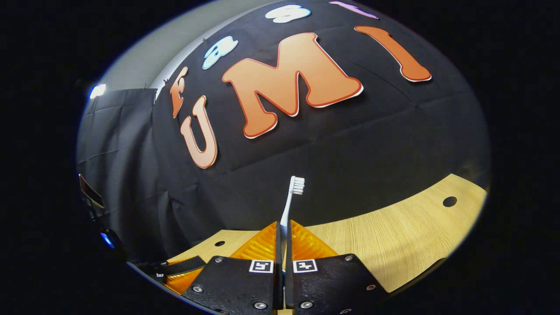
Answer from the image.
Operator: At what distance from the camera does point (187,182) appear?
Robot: roughly 24.7 inches
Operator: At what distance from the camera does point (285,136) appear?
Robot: roughly 14.3 inches
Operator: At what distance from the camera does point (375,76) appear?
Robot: roughly 8.8 inches
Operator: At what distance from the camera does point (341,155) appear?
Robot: roughly 12.7 inches
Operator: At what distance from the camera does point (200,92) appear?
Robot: roughly 17.8 inches
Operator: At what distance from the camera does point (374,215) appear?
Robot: roughly 12.8 inches
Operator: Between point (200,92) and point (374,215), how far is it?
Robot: roughly 32.1 inches
